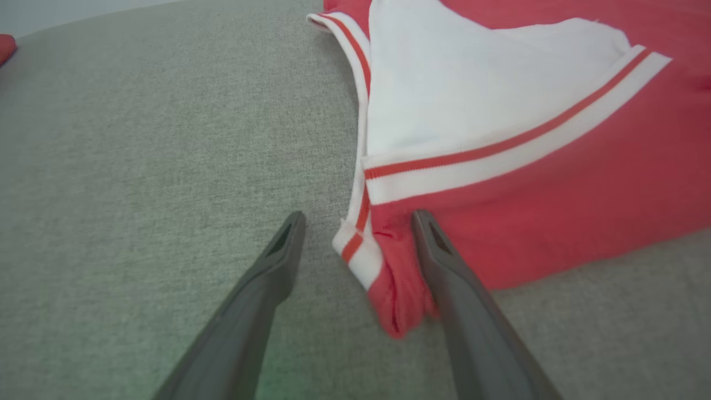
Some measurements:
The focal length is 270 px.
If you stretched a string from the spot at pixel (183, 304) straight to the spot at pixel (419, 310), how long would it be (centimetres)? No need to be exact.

8 centimetres

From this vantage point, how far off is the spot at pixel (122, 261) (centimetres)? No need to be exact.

10 centimetres

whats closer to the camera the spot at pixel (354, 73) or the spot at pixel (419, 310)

The spot at pixel (419, 310)

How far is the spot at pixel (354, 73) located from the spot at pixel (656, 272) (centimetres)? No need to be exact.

14 centimetres

